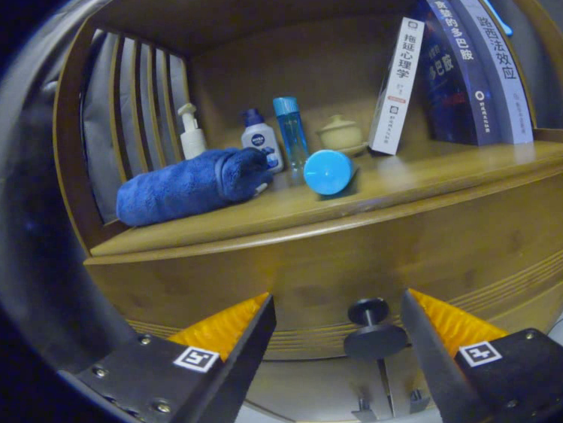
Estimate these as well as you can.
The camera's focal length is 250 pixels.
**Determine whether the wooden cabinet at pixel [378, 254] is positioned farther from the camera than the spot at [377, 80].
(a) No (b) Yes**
(a) No

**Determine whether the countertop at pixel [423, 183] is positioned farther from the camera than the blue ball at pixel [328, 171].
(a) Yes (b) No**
(b) No

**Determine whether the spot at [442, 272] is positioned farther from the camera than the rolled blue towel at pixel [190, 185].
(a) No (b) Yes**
(a) No

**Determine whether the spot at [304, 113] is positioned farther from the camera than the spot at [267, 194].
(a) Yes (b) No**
(a) Yes

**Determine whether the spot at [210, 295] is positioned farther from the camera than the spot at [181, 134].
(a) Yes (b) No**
(b) No

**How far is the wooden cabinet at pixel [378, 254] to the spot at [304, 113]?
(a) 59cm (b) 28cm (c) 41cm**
(c) 41cm

